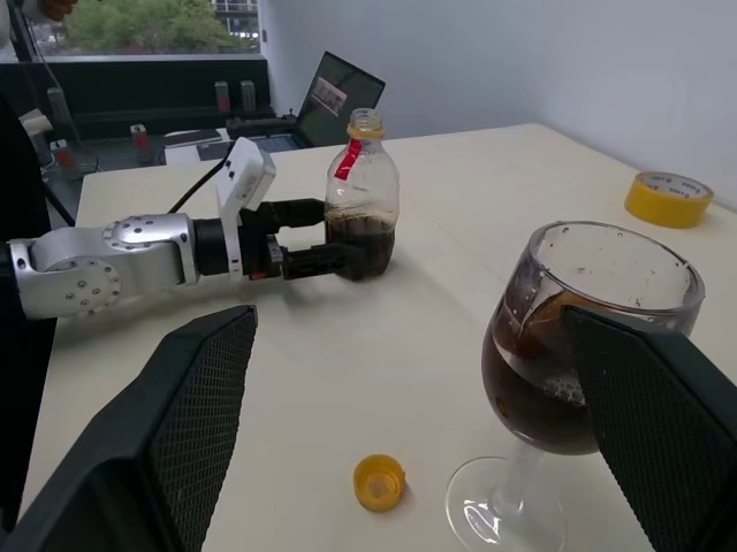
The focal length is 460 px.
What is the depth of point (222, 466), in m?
0.080
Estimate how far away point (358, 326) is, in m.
0.405
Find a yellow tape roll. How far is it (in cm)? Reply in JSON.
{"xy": [669, 200], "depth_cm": 56.6}
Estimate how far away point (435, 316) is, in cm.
42.3
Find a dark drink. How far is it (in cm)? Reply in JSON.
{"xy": [370, 232], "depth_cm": 42.5}
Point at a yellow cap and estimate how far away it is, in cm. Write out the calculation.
Pixel: (377, 474)
Endpoints: (354, 483), (403, 483)
Size in pixels = 403 - 354 = 49 px
Real size ≈ 3.0 cm
Distance = focal length · real size / size in pixels = 460 · 3.0 / 49 = 28.2 cm
